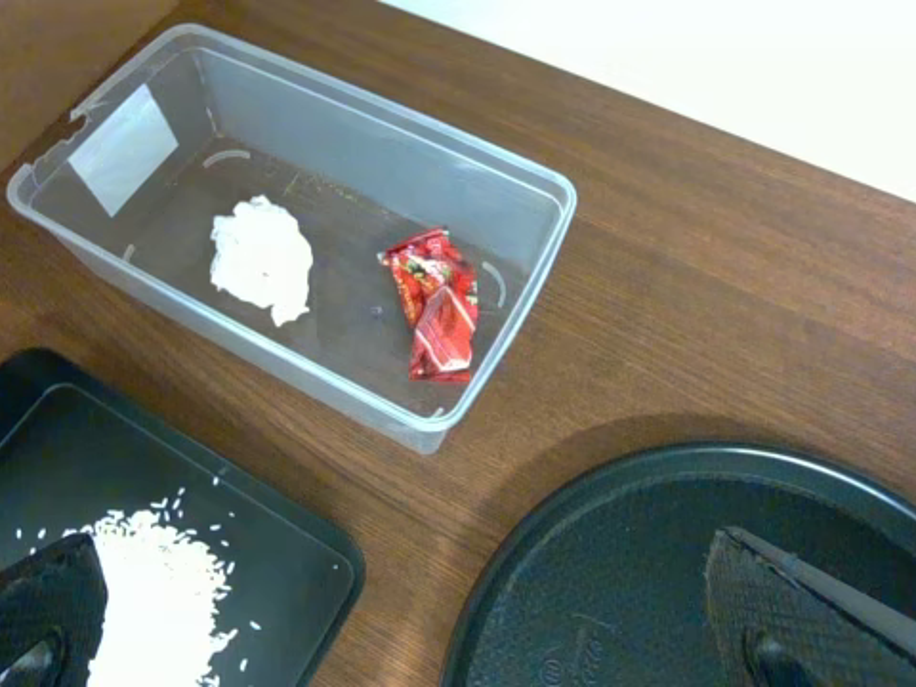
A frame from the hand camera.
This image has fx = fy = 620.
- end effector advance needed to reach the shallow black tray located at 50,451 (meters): 0.258
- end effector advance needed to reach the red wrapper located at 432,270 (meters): 0.336
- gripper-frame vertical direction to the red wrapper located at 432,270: down
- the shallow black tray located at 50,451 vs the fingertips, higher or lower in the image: higher
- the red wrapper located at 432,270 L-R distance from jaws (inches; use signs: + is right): 0.6
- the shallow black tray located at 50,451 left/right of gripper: left
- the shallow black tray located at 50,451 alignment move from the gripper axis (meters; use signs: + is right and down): [-0.235, 0.167]
